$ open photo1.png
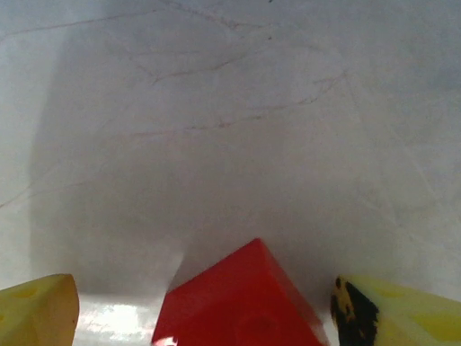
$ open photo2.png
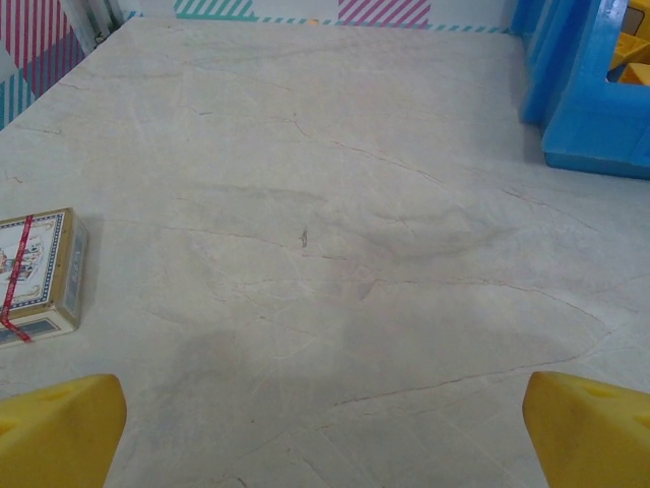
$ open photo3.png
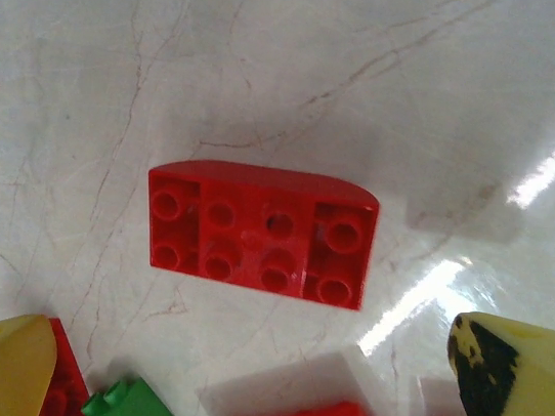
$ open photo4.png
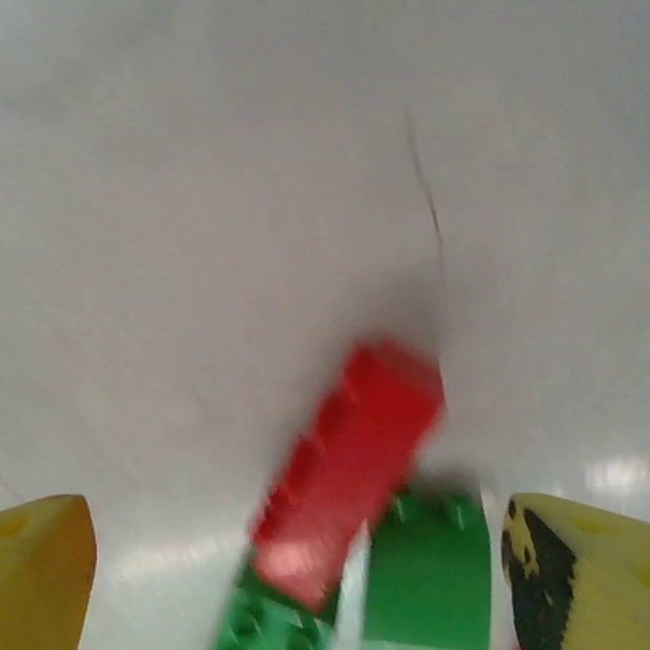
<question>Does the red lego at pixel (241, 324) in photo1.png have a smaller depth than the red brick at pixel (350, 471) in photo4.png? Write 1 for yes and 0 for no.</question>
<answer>1</answer>
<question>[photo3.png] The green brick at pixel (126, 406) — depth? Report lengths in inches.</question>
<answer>6.3 in</answer>
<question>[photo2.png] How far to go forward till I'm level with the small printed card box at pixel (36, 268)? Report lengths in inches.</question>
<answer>3.1 in</answer>
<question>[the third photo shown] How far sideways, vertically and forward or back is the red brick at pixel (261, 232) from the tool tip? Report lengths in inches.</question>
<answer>0.1 in to the right, 0.5 in up and 0.9 in forward</answer>
